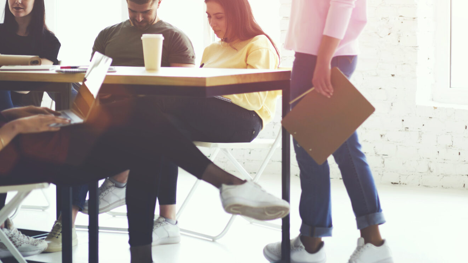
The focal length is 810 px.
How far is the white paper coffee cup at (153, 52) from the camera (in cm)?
285.0
